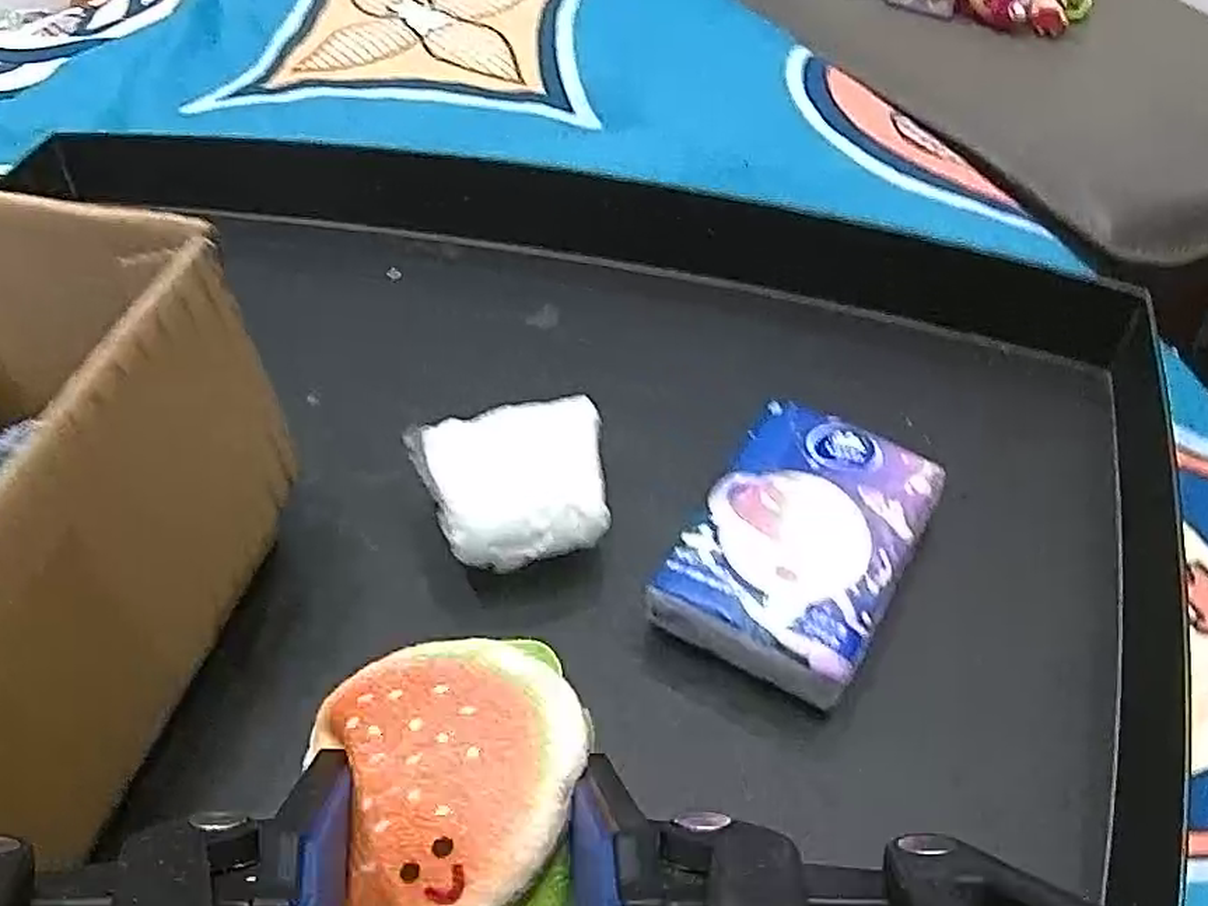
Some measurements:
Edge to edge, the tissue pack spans 5 cm.
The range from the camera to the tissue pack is 24 cm.
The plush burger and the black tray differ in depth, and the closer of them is the plush burger.
